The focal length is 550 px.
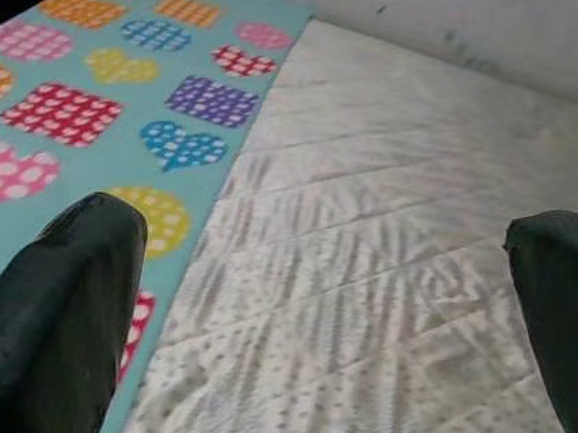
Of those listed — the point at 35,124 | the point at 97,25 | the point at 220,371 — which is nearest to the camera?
the point at 220,371

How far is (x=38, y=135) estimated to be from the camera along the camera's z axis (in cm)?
73.5

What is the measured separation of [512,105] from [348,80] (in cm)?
40.8

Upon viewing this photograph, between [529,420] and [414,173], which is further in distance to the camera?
[414,173]

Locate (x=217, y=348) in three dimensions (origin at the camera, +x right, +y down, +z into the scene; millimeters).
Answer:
(-70, 129, 549)

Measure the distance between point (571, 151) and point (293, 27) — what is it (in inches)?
25.70

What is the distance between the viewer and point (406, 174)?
2.947 feet

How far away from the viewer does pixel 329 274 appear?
668 millimetres

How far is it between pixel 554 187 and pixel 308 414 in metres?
0.696

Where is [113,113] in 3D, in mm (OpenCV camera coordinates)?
(-261, -153, 818)

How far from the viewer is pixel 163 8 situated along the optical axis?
3.744 feet

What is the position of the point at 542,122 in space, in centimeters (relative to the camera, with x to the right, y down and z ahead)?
(55.7, -20.6, 122.5)

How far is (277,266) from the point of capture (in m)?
0.656

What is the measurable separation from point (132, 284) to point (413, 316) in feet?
1.926

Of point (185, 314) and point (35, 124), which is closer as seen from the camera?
point (185, 314)

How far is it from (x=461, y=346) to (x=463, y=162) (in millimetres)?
441

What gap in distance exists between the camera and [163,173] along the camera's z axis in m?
0.741

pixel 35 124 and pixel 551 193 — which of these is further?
pixel 551 193

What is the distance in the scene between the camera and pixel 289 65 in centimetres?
110.9

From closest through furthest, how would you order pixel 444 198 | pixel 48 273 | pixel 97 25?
1. pixel 48 273
2. pixel 444 198
3. pixel 97 25

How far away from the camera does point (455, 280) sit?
28.40 inches

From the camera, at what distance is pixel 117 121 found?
802mm

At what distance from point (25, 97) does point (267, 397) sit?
1.854 feet
